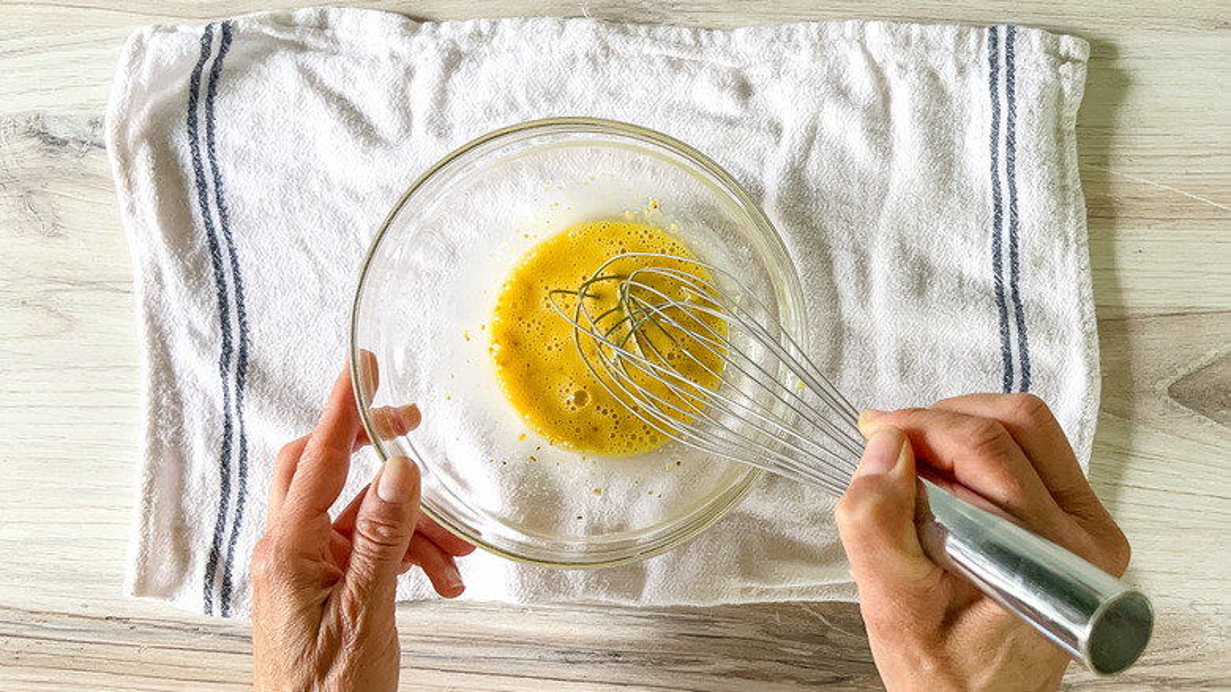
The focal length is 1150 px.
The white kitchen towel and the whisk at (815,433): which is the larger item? The white kitchen towel, I'd say.
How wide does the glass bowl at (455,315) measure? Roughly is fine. Around 199 mm across.
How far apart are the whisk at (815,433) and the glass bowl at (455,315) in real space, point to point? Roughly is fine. 168 mm or so.
